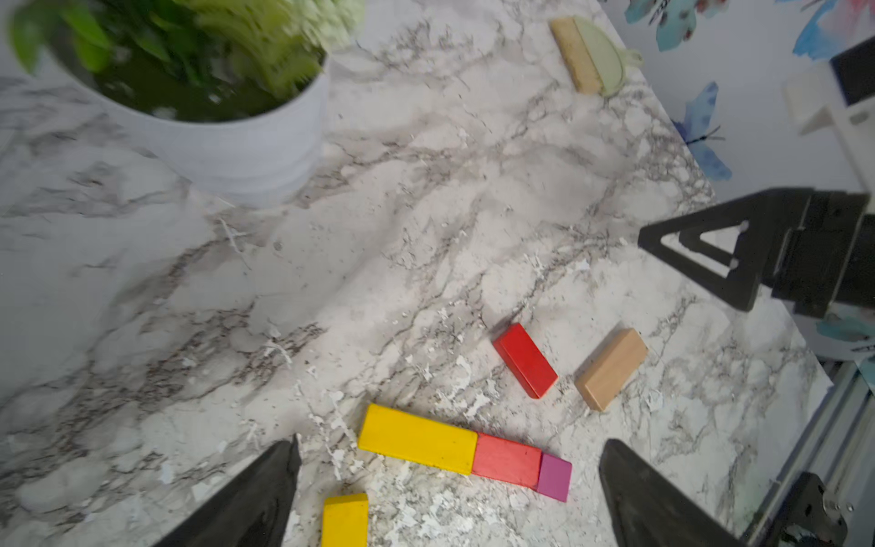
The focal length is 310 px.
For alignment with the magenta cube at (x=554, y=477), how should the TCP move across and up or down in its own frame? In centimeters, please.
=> You'd move 10 centimeters to the right and 17 centimeters down.
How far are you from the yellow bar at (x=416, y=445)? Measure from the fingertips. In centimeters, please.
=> That's about 16 centimeters.
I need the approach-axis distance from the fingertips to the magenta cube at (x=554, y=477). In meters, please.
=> Close to 0.10 meters.
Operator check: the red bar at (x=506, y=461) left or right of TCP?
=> For the red bar at (x=506, y=461), it's right.
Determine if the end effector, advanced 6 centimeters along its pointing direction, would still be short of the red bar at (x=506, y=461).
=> yes
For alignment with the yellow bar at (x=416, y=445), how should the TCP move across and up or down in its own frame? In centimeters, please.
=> To line the gripper up with the yellow bar at (x=416, y=445) in its own frame, it should move 2 centimeters to the left and 12 centimeters down.
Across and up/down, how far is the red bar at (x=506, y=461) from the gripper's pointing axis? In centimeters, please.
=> Aligning the claw with the red bar at (x=506, y=461) in the tool frame takes 5 centimeters to the right and 15 centimeters down.
